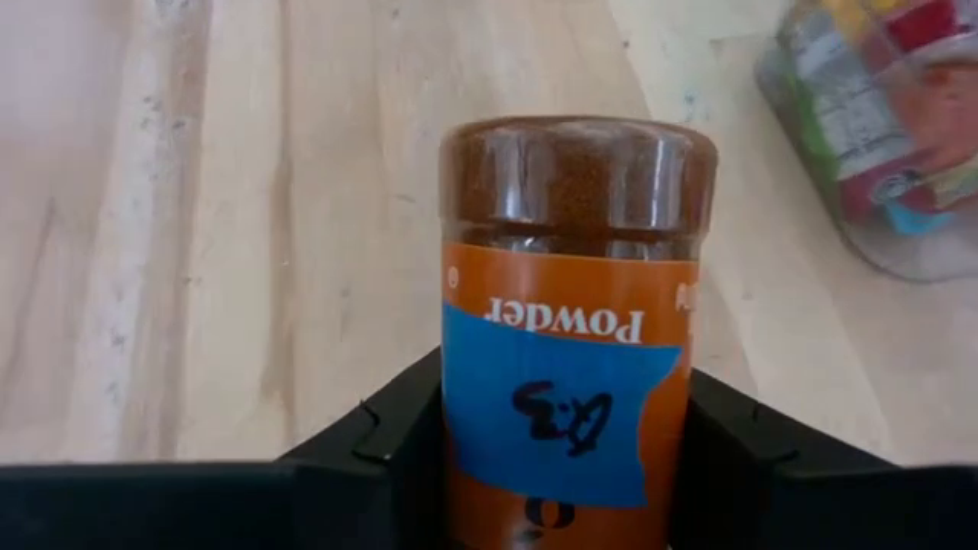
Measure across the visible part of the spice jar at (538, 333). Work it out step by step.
True size ~ 3.7 cm
Edges: (443, 333), (688, 333)
Apparent size = 688 - 443 = 245 px
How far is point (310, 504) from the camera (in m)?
0.039
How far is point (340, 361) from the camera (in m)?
0.209
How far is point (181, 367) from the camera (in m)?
0.209
